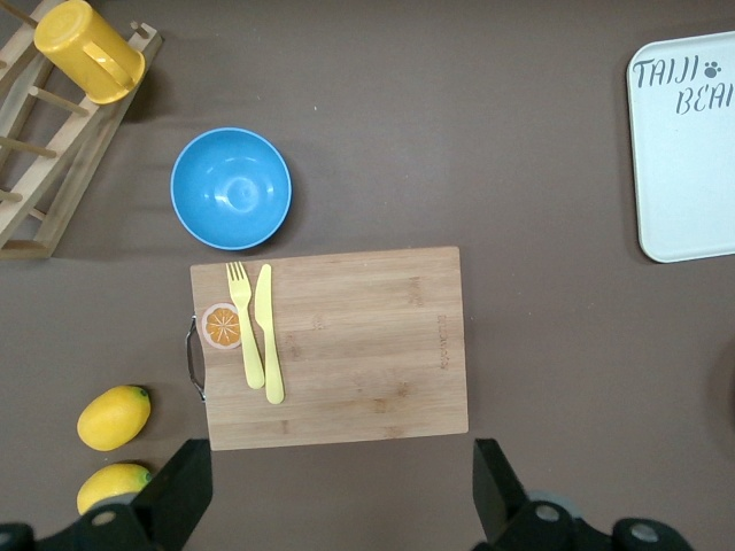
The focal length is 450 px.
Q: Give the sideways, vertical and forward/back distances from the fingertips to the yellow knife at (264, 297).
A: left: 12.0 centimetres, up: 0.8 centimetres, forward: 38.1 centimetres
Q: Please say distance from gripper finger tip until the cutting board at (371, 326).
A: 38.5 centimetres
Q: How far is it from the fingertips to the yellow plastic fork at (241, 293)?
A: 40.6 centimetres
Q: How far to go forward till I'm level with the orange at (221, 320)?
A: 38.0 centimetres
